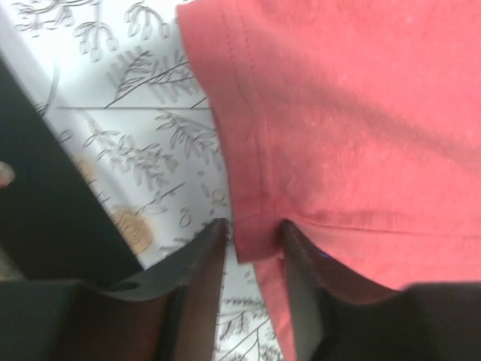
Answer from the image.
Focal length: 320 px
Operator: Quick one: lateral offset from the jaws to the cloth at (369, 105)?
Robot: 4.7 cm right.
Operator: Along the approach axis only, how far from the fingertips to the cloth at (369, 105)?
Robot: Approximately 2.7 cm.
